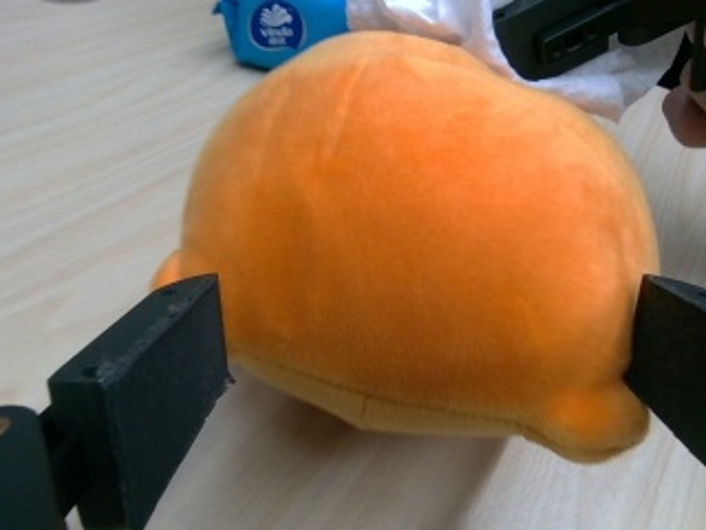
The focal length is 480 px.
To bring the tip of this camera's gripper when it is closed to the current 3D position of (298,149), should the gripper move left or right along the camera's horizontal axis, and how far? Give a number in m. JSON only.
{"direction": "left", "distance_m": 0.027}

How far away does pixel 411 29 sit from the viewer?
124 mm

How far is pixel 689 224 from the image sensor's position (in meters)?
0.249

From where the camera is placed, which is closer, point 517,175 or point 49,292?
point 517,175

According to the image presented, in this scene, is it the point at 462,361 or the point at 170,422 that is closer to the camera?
the point at 170,422

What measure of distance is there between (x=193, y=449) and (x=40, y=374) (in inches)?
2.20

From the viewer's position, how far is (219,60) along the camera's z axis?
1.047 feet

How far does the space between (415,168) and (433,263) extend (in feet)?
0.065

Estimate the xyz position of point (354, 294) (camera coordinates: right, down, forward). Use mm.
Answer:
(0, 6, 97)

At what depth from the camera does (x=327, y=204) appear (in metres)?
0.087

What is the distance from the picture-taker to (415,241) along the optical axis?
92 millimetres

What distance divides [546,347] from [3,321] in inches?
6.80

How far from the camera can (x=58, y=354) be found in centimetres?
16.0

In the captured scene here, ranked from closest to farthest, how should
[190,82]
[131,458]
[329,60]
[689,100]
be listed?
[131,458] → [329,60] → [689,100] → [190,82]

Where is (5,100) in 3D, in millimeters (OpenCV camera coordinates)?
(-180, -86, 260)

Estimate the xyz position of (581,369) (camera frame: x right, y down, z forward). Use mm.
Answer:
(41, 19, 83)

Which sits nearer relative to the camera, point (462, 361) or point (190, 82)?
point (462, 361)

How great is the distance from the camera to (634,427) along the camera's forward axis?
0.084 m

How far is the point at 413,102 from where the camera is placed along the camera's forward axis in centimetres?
8.4

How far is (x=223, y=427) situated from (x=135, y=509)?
0.089 meters

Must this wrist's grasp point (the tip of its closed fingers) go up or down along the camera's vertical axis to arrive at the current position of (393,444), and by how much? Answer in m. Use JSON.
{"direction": "down", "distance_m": 0.049}

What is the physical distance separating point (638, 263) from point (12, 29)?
0.384 meters

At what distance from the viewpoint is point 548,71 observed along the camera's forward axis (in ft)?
0.423

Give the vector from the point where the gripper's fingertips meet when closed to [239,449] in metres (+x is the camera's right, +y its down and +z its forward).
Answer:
(-0.050, 0.047, 0.032)

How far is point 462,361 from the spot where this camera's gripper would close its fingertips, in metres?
0.022

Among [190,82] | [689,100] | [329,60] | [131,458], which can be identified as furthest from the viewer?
[190,82]

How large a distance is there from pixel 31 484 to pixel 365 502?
0.105 meters
